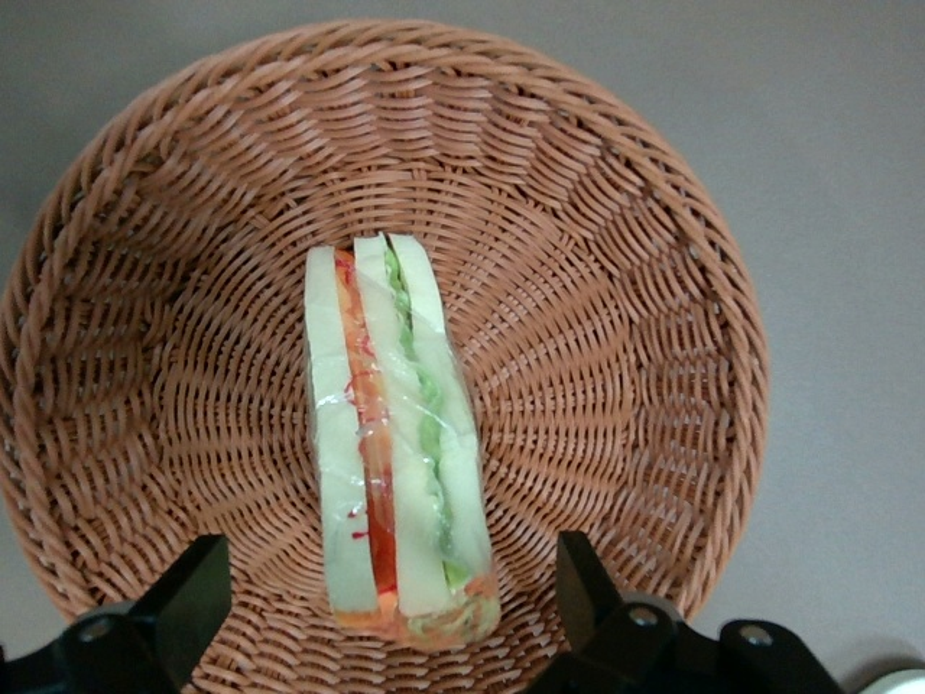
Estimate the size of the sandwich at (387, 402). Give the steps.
Actual span ≈ 14.9 cm
Edge pixels: (366, 238), (419, 648)
Span in pixels = √((419 − 366)² + (648 − 238)²) = 413 px
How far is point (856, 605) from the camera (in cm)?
30.2
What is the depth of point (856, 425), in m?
0.284
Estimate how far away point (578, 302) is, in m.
0.252
